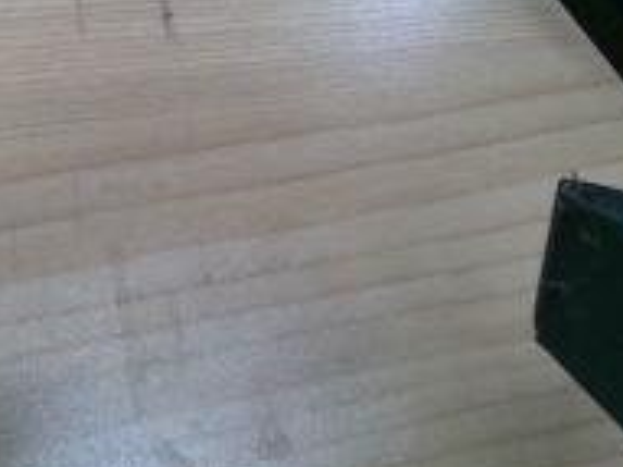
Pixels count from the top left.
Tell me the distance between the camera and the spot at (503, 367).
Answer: 137 mm
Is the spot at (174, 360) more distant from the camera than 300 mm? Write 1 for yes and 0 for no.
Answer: 0
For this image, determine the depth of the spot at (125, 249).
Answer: 133 mm
